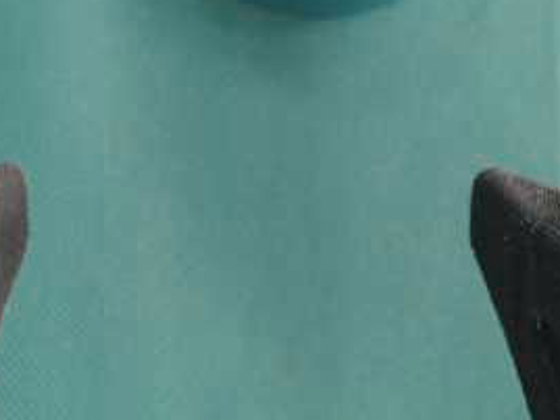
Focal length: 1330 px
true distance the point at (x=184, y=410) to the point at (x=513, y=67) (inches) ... 4
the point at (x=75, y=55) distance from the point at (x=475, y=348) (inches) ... 4
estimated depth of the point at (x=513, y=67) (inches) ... 12
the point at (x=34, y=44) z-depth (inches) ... 11
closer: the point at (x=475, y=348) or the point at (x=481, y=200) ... point at (x=481, y=200)
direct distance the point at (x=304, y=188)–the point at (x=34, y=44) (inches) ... 3
